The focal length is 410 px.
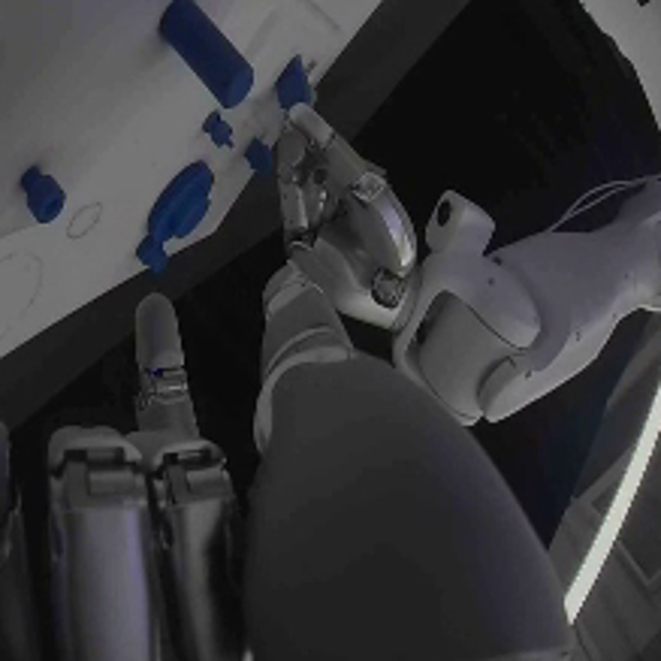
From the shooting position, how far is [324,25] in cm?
28.3

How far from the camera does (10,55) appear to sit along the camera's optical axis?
0.269 ft

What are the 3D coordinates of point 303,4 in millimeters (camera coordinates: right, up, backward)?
(-11, 170, -237)

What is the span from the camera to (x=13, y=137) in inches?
4.04

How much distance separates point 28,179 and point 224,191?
28.6 centimetres

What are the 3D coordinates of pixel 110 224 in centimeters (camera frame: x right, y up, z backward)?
(-13.6, 5.7, -23.1)

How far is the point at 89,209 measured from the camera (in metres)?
0.20

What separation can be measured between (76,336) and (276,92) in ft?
0.81

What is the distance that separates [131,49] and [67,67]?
0.03 m

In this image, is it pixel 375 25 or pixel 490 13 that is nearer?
pixel 375 25

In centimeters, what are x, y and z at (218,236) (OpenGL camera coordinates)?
(-14.5, 10.1, -52.4)

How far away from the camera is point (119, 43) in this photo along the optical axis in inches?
4.72

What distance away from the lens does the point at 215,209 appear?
16.11 inches

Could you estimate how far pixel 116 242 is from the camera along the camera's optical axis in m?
0.26

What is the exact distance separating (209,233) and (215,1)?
0.32 metres

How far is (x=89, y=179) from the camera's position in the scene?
0.539 feet

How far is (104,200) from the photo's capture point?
19.9cm

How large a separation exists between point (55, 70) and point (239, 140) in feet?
0.76

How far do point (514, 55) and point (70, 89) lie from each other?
2.717ft
